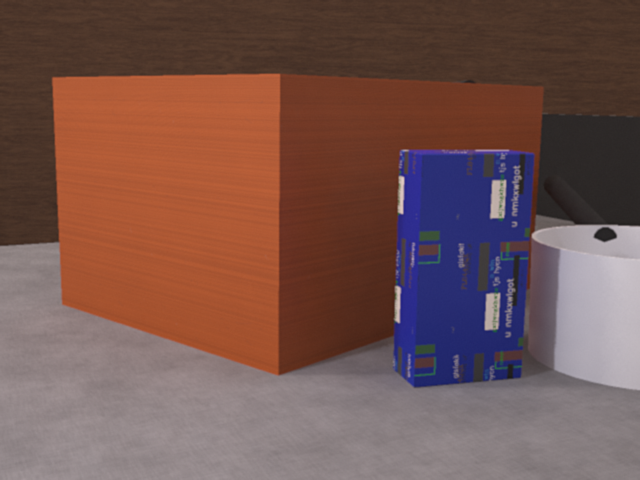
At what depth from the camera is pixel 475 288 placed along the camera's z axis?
0.575 metres

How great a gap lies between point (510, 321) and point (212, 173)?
0.251m

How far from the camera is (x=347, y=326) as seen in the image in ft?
2.137

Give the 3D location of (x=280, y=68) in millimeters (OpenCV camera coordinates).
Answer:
(-181, -788, 3683)

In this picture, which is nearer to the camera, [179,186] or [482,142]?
[179,186]

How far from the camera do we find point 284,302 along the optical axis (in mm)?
591

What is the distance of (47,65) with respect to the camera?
3.495 m

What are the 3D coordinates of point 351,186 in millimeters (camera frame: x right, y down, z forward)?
(25, -42, 633)

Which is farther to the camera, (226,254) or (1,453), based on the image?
(226,254)

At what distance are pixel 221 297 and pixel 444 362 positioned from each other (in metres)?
0.180

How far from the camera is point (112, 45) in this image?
3531 mm

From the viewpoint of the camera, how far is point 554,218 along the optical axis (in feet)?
4.718

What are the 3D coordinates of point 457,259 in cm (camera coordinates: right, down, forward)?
(9.7, 1.4, 56.7)

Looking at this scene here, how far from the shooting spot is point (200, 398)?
54.9 cm

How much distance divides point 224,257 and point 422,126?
0.693 ft

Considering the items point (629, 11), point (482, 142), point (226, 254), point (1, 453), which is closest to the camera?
point (1, 453)

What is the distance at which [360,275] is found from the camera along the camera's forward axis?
2.152 feet

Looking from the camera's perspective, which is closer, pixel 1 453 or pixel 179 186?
pixel 1 453

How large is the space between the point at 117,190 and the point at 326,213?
0.676ft

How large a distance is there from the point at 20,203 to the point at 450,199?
3.337 meters

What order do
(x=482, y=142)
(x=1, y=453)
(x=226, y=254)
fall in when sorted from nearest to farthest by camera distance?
(x=1, y=453) < (x=226, y=254) < (x=482, y=142)

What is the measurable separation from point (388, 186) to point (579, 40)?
360.0 centimetres

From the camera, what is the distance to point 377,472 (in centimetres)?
44.3
